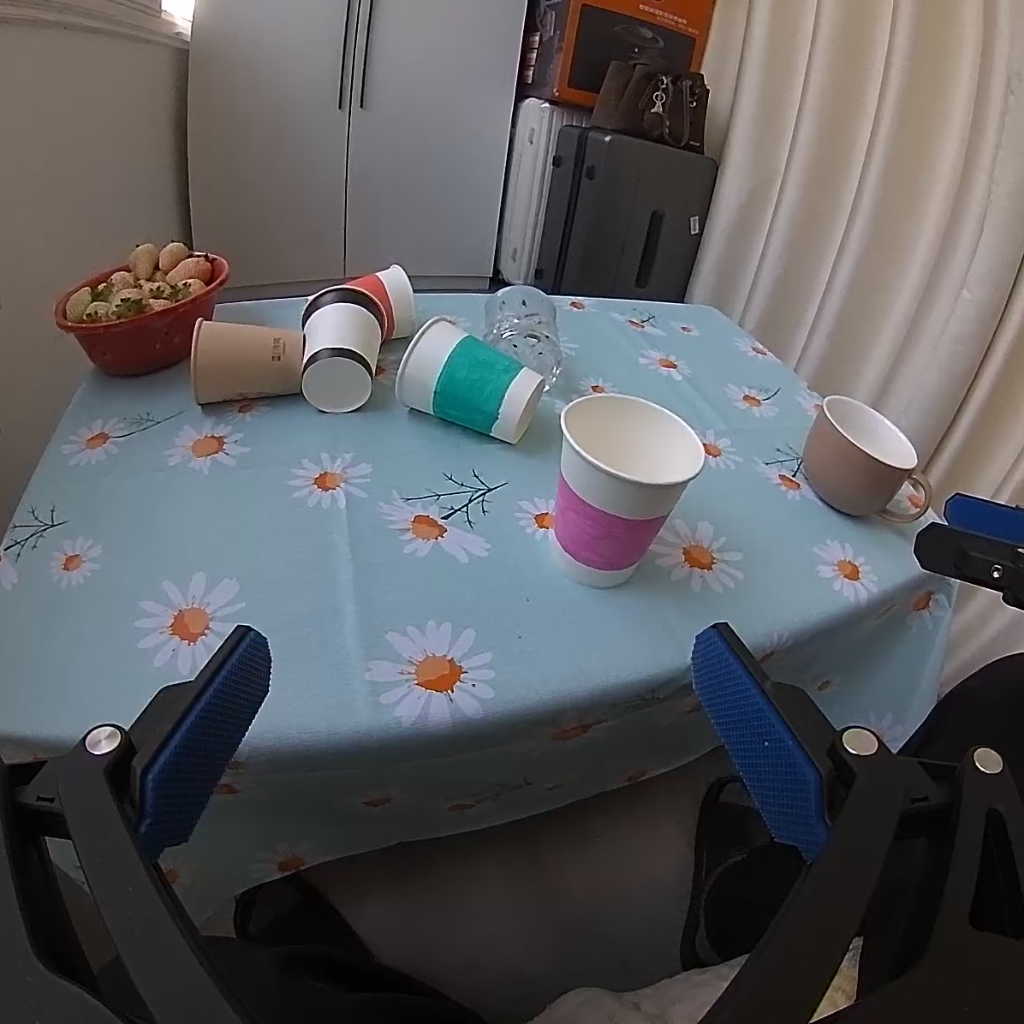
- If a radar at the camera scanned the scene, which of the pink-banded paper cup near (623, 489) or the plain tan paper cup near (243, 361) would give the shorter echo delay?
A. the plain tan paper cup
B. the pink-banded paper cup
- B. the pink-banded paper cup
- Which side of the red paper cup near (389, 296) would I tap, left or right as seen in the image, to move it closer to the pink-banded paper cup near (623, 489)?
A. left
B. right
- A. left
- First claim: the plain tan paper cup near (243, 361) is nearer the camera than the pink-banded paper cup near (623, 489). Second claim: the pink-banded paper cup near (623, 489) is nearer the camera than the plain tan paper cup near (243, 361). Which is false, the first claim or the second claim?
A. the second claim
B. the first claim
- B. the first claim
- Which way in the image should the black-banded white cup near (336, 361) be dragged so it ends up nearer the pink-banded paper cup near (623, 489), right or left?
A. left
B. right
- B. right
